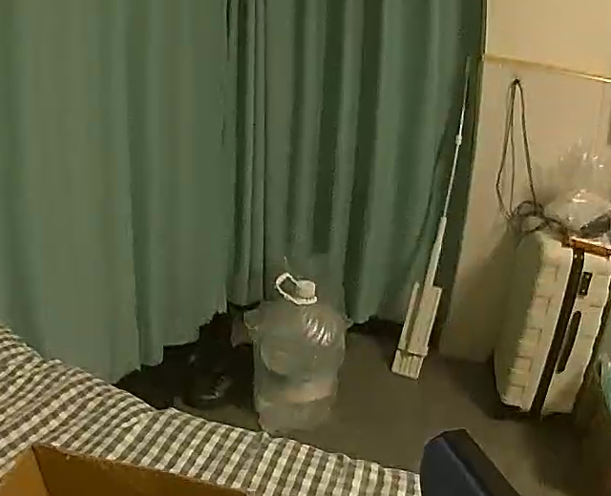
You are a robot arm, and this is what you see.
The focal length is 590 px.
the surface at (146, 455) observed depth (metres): 0.62
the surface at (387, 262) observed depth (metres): 2.33
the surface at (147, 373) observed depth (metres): 1.88
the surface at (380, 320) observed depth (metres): 2.46
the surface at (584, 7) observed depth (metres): 1.80
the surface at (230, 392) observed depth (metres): 1.88
